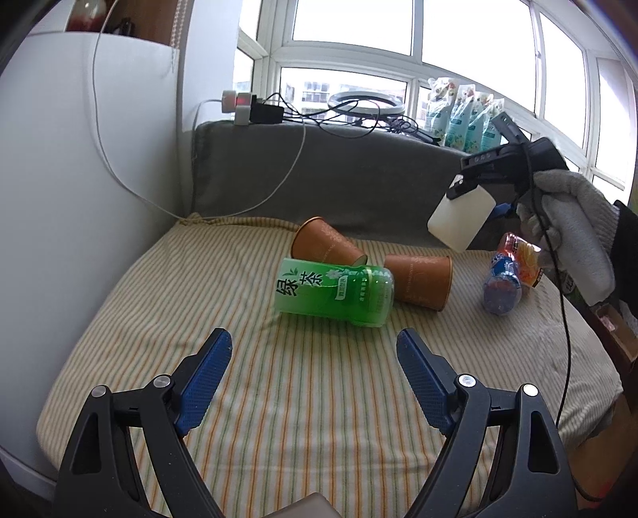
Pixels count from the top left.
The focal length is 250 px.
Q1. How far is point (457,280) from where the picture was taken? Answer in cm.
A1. 36.3 centimeters

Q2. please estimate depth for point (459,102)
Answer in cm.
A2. 48.0 centimeters

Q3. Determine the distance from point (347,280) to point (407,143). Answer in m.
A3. 0.336 meters

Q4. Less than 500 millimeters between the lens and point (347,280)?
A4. Yes

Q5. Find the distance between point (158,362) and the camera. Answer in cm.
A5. 19.2 centimeters

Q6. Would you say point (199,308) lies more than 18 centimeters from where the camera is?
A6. Yes

